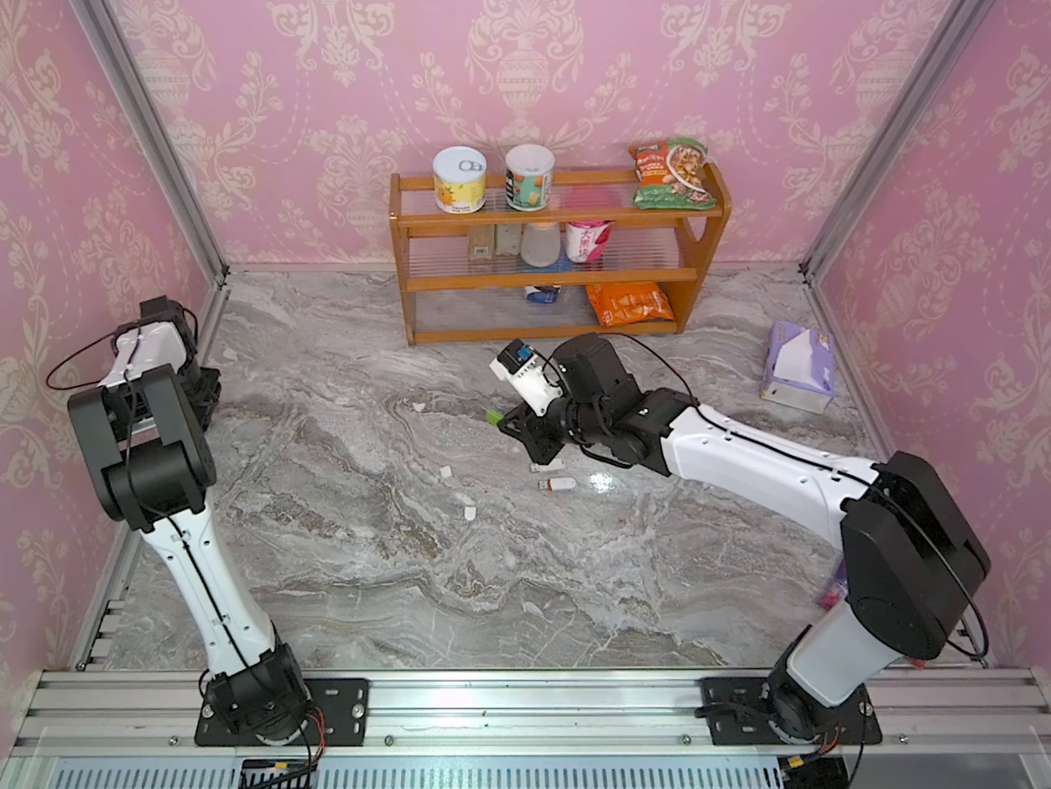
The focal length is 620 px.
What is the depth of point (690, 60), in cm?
93.0
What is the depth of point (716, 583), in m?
0.854
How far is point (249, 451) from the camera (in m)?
0.982
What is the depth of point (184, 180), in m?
1.093
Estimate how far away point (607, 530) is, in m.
0.900
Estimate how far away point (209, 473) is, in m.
0.608
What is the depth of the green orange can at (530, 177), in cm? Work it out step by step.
True span ≈ 9.6 cm
Edges: (530, 143), (530, 211)
Apparent span = 211 - 143 = 68 px
Distance from the camera = focal length · true span / apparent span = 620 · 9.6 / 68 = 87.5 cm
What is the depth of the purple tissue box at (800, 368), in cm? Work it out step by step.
True span ≈ 13.7 cm
Edges: (795, 409), (806, 327)
Apparent span = √((806 - 795)² + (409 - 327)²) = 83 px
Distance from the camera = focal length · true span / apparent span = 620 · 13.7 / 83 = 102.3 cm
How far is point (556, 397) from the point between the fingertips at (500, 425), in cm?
11.2
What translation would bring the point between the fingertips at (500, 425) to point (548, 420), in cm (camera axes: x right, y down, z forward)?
5.6, -2.2, -9.9
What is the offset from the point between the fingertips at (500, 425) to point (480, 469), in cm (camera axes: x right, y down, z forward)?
-2.8, 8.5, 10.5
